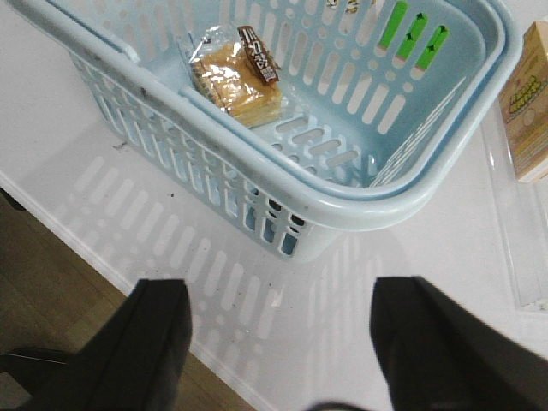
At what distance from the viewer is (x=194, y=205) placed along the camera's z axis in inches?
15.89

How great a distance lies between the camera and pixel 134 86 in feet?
0.764

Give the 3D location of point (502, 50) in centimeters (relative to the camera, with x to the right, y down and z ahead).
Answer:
(15.3, -9.6, 28.2)

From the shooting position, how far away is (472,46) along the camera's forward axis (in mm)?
314

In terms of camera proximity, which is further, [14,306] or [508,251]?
[14,306]

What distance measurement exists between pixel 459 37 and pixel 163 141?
0.241 meters

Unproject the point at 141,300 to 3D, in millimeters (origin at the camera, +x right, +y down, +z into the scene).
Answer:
(-30, 25, 100)

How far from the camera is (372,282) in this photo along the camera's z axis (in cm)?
39.2

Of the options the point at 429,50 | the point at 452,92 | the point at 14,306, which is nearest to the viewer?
the point at 452,92

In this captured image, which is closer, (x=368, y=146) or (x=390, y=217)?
(x=390, y=217)

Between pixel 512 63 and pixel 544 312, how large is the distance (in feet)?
0.823

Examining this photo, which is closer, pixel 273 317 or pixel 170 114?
pixel 170 114

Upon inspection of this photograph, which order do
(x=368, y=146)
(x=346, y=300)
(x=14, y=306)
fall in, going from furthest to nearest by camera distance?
(x=14, y=306) > (x=368, y=146) > (x=346, y=300)

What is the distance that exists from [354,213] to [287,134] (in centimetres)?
25.3

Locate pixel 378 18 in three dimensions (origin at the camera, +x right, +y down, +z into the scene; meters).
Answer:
(0.090, -0.149, 0.356)

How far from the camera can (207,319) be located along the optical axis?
1.176 feet

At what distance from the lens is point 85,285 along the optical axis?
1128 mm

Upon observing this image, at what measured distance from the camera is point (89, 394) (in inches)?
2.92

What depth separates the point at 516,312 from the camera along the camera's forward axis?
1.298ft

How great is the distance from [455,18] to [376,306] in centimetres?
28.7

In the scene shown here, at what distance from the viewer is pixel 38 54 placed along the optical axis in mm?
463

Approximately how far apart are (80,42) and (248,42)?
0.670ft

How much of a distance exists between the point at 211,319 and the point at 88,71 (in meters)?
0.221
